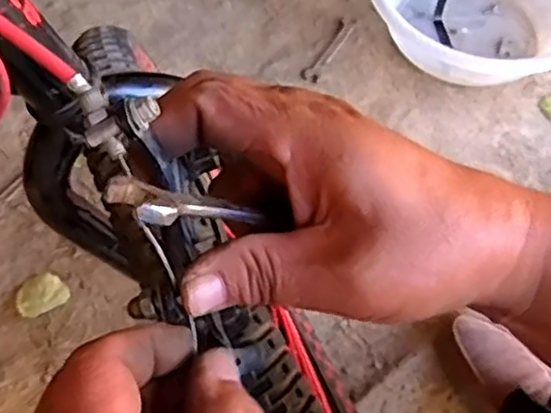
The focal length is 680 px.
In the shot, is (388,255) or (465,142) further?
(465,142)

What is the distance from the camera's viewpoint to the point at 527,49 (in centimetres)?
109.2

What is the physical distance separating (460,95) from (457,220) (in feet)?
2.753

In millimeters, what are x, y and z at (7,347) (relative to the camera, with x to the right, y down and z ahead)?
(-321, 168, 801)

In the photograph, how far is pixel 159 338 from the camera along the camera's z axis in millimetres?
225

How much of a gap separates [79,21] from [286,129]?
0.883 metres

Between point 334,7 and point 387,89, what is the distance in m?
0.172

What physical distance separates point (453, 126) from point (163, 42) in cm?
44.5

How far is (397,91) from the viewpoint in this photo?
100.2 centimetres

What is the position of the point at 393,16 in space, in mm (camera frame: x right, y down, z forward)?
(169, -276, 985)

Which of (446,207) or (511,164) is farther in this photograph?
(511,164)

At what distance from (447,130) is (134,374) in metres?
0.848

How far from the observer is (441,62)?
3.290 feet

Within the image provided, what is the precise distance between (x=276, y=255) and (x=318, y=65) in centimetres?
83.3

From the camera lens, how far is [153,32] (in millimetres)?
1026

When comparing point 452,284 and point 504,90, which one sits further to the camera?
point 504,90

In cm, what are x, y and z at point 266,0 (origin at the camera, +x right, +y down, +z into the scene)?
(-1.6, -33.3, 108.7)

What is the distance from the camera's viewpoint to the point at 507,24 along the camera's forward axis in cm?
109.9

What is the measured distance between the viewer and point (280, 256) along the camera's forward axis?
0.752 ft

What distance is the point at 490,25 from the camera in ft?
3.611

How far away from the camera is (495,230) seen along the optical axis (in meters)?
0.234
